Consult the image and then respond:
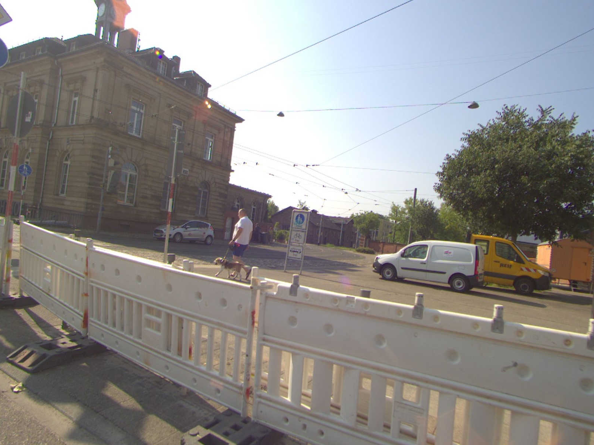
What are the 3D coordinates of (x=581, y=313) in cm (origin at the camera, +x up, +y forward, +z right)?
(-277, 1174, 901)

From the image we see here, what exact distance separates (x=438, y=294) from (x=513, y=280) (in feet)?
20.6

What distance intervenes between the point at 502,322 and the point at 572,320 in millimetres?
3441

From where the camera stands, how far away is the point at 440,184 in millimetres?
21510

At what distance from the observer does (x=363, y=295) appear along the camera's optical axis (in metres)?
9.27

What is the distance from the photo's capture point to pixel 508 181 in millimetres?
20741

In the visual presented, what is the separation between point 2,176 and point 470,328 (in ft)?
105

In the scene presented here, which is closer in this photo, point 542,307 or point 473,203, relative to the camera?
point 542,307

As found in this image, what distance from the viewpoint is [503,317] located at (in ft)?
28.7

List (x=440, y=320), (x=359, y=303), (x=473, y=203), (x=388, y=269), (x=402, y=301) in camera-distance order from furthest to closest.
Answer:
1. (x=473, y=203)
2. (x=388, y=269)
3. (x=402, y=301)
4. (x=359, y=303)
5. (x=440, y=320)

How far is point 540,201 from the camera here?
58.2 feet

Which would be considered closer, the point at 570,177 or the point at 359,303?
the point at 359,303

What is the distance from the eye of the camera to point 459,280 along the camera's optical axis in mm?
13656

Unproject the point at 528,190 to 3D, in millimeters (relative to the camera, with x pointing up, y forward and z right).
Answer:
(1378, 16865, 10472)

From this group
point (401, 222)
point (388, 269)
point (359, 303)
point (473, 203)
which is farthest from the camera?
point (401, 222)

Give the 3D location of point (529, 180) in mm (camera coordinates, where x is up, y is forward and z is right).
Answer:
(1719, 16104, 10043)

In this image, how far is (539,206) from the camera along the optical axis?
1721cm

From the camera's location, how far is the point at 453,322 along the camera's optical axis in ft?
23.8

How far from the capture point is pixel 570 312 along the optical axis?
11.6 metres

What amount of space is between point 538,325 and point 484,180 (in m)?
10.5

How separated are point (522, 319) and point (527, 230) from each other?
439 inches

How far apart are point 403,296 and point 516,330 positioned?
346cm

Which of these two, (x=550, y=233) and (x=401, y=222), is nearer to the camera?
(x=550, y=233)
